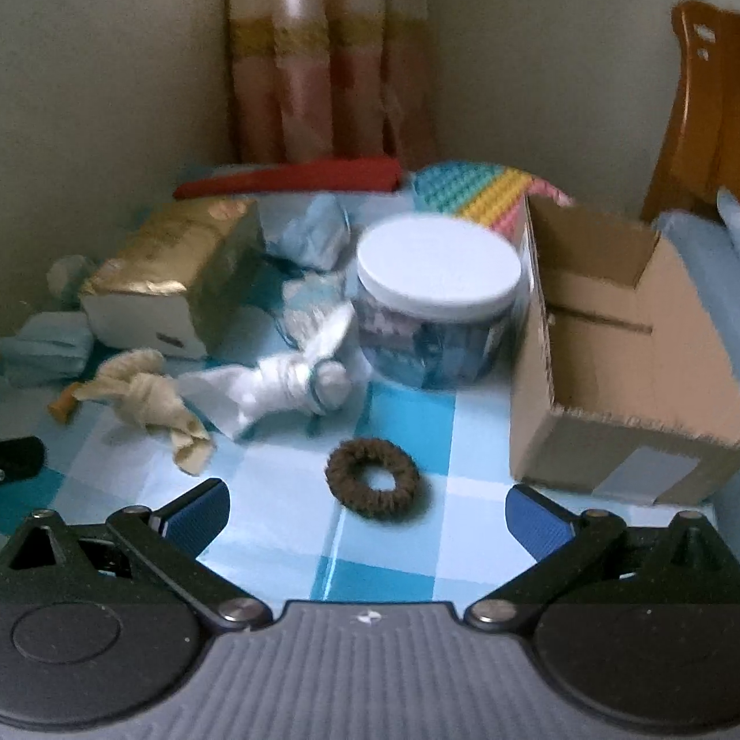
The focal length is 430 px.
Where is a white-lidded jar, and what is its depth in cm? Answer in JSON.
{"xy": [440, 280], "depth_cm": 22.1}
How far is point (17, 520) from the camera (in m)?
0.184
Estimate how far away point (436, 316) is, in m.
0.216
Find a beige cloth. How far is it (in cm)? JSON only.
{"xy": [129, 379], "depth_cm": 22.3}
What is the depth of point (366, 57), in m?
0.504
